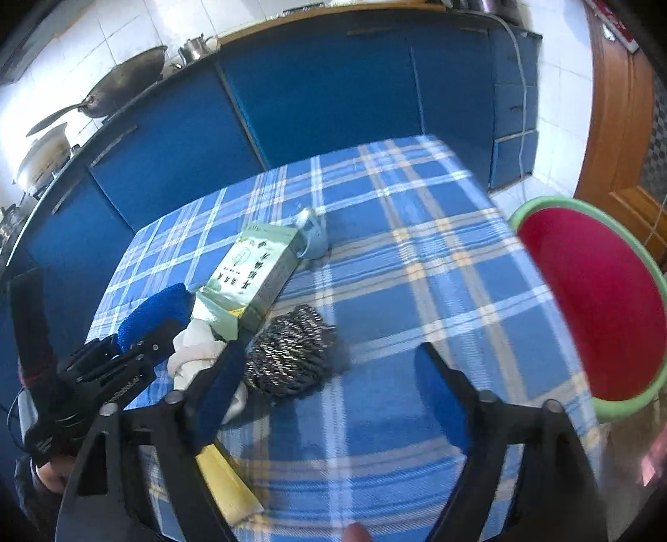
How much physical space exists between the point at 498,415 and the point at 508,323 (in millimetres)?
93

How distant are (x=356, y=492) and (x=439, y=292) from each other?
132 mm

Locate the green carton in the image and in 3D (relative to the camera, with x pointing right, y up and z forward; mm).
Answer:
[250,275], at (-59, 0, 183)

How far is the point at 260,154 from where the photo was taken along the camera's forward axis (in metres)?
0.533

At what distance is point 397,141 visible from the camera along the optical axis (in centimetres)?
30.9

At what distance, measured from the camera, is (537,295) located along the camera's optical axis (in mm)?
131

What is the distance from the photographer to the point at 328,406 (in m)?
0.134

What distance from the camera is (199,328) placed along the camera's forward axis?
0.161 metres

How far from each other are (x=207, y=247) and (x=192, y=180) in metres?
0.348

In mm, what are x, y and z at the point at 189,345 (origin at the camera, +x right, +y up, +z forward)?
(-95, -46, 148)

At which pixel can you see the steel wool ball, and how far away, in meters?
(288,355), 0.124 meters

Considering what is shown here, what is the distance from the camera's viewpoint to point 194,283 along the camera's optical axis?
9.44 inches

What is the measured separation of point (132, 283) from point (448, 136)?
2.973ft

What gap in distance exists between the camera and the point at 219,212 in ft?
1.041

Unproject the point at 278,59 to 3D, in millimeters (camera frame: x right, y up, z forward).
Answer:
(-111, 456, 386)

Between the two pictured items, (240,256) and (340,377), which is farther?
(240,256)

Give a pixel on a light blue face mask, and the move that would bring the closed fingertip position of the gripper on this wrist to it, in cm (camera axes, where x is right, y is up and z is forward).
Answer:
[311,234], offset (-1.7, 7.0, 7.2)

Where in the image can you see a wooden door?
(617, 125)

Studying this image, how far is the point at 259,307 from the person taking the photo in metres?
0.178

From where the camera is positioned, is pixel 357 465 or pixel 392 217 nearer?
pixel 357 465

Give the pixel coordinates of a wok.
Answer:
(121, 92)
